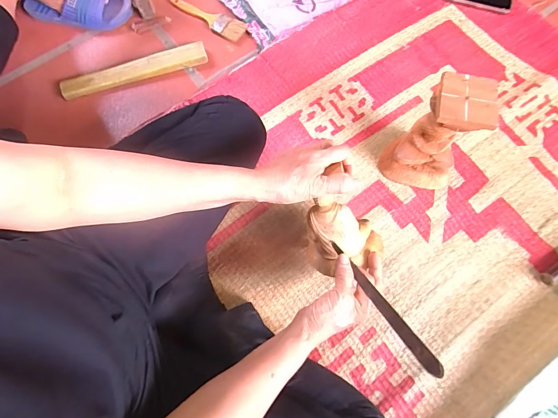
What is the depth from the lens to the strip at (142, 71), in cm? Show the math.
Edge pixels: (60, 91), (205, 51)
True size across the line of sight: about 29.9 cm
Size in the image = sqrt((205 - 60)^2 + (91 - 51)^2) = 150 px
Focal length: about 340 px
Depth = focal length * true size / size in the image = 340 * 29.9 / 150 = 67.8 cm
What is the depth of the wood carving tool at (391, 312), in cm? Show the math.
Edge pixels: (331, 242), (443, 377)
True size across the line of sight: about 21.7 cm
Size in the image = sqrt((443 - 331)^2 + (377 - 242)^2) = 175 px
Depth = focal length * true size / size in the image = 340 * 21.7 / 175 = 42.2 cm
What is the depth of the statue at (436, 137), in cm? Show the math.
Edge pixels: (487, 78), (405, 185)
True size across the line of sight: about 21.7 cm
Size in the image = sqrt((487 - 405)^2 + (185 - 78)^2) = 135 px
Depth = focal length * true size / size in the image = 340 * 21.7 / 135 = 54.7 cm
